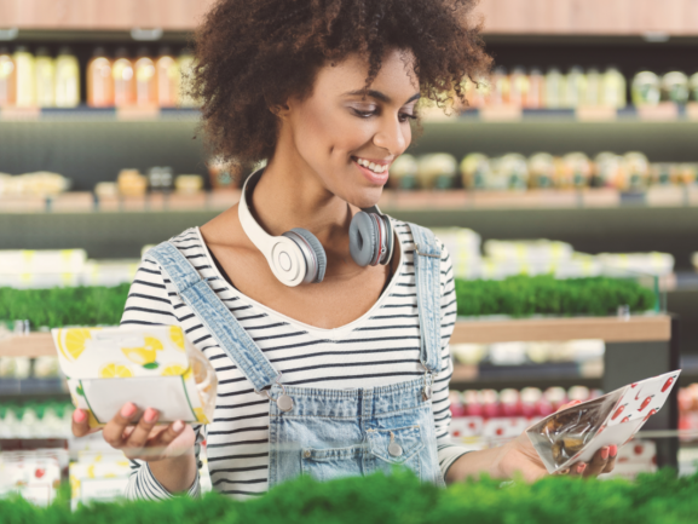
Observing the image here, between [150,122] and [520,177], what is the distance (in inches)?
69.3

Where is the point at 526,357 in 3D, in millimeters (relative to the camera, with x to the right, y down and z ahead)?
(756, 406, 3100)

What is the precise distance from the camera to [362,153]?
1.05 metres

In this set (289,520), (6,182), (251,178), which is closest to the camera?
(289,520)

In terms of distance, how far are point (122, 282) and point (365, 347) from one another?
1.09 metres

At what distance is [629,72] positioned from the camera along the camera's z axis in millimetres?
3813

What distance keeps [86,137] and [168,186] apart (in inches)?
25.2

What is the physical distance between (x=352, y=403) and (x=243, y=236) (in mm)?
321

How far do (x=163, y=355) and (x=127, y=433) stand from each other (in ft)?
0.37

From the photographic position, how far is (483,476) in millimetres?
684

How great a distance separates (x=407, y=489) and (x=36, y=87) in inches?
115

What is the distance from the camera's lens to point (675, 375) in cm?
84

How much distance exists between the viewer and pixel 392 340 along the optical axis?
1.11m

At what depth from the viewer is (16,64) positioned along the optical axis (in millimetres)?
3000

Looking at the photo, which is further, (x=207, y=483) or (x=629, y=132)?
(x=629, y=132)

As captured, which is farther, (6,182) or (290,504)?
(6,182)

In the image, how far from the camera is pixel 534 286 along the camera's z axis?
209cm

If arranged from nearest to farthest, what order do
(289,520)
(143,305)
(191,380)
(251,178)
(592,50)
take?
(289,520) → (191,380) → (143,305) → (251,178) → (592,50)

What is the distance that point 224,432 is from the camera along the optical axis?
1.02 meters

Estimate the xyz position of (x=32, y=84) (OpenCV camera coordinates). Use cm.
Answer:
(-133, -74, 302)

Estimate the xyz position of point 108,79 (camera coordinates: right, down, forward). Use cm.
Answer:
(-101, -77, 304)

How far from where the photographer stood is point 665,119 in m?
3.39

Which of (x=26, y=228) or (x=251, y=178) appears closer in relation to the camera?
(x=251, y=178)
